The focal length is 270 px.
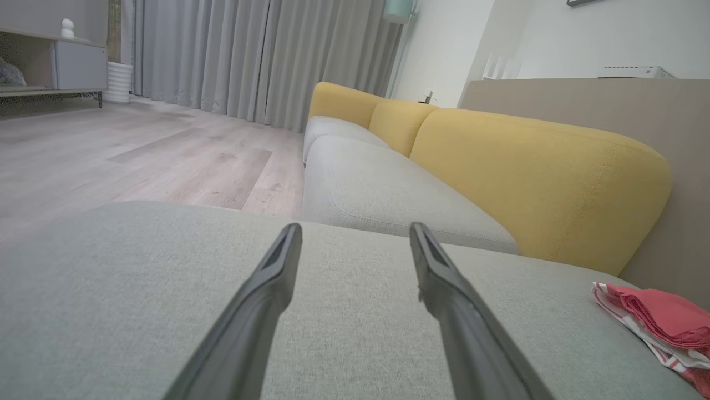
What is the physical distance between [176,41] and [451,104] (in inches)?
122.07

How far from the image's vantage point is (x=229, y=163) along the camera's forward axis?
5.705 ft

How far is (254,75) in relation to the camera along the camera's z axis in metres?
3.223

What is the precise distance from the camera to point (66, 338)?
176 millimetres

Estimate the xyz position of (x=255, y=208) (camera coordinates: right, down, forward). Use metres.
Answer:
(-0.455, -0.018, 1.249)

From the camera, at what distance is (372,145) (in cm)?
148.0

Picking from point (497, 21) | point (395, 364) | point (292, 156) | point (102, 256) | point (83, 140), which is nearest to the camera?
point (395, 364)

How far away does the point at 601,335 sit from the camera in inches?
12.68

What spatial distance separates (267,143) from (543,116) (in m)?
2.130

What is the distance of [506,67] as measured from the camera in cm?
171.4

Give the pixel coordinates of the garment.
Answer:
(660,322)

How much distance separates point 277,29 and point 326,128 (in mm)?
2113

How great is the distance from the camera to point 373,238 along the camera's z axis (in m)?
0.433

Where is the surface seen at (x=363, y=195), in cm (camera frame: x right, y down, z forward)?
(2.3, -4.2, 69.2)

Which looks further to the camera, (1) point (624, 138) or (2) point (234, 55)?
(2) point (234, 55)

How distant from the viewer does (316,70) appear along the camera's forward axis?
10.914 ft

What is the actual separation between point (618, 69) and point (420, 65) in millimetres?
1948

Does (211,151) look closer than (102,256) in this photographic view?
No
